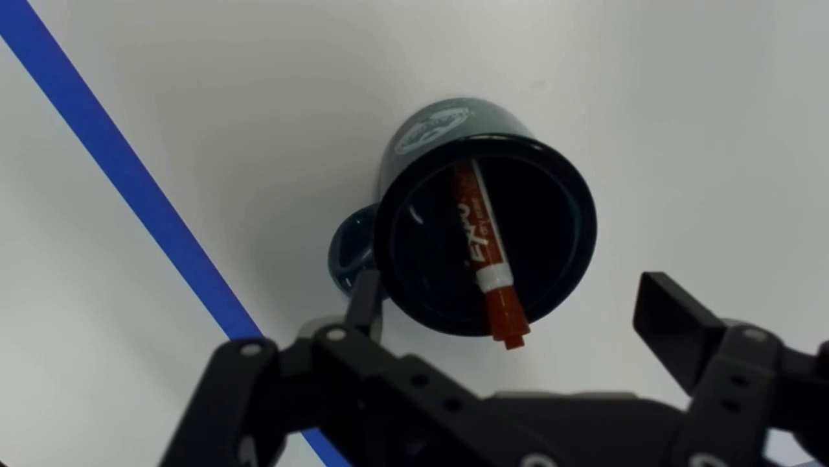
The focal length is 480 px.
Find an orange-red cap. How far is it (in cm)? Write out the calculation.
Pixel: (505, 310)
Edge pixels: (499, 288), (515, 347)
Apparent size = √((515 − 499)² + (347 − 288)²) = 61 px
Actual size ≈ 2.8 cm
Distance from the camera = focal length × actual size ÷ apparent size = 480 × 2.8 ÷ 61 = 22.0 cm
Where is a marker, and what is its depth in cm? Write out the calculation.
Pixel: (488, 253)
Edge pixels: (470, 260), (504, 249)
Apparent size = √((504 − 470)² + (260 − 249)²) = 36 px
Actual size ≈ 1.7 cm
Distance from the camera = focal length × actual size ÷ apparent size = 480 × 1.7 ÷ 36 = 22.7 cm
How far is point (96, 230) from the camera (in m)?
0.30
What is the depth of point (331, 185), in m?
0.29
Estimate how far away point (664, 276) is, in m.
0.15
